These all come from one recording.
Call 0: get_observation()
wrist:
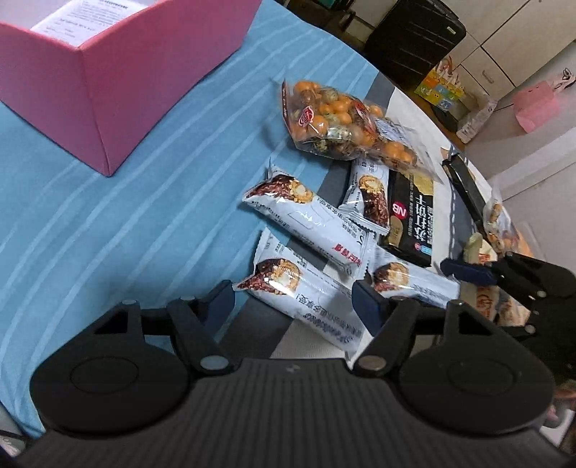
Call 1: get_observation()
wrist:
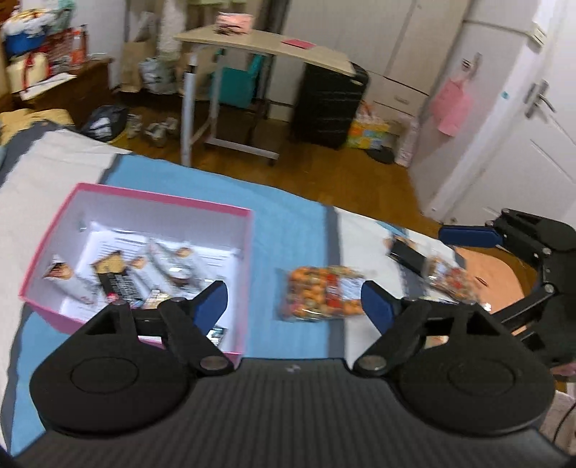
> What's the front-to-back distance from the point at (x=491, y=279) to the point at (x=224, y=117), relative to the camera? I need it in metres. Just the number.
0.991
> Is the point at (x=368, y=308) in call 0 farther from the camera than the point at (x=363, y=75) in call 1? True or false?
False.
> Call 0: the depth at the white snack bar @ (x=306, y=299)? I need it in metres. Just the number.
0.155
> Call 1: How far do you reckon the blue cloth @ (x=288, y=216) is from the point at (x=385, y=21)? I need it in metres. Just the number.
1.442
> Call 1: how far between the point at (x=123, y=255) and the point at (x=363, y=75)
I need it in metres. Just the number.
1.396
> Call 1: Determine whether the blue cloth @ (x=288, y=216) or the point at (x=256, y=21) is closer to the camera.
blue cloth @ (x=288, y=216)
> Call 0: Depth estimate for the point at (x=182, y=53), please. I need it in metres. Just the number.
0.149
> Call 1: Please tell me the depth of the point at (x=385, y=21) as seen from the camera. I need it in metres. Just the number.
1.180
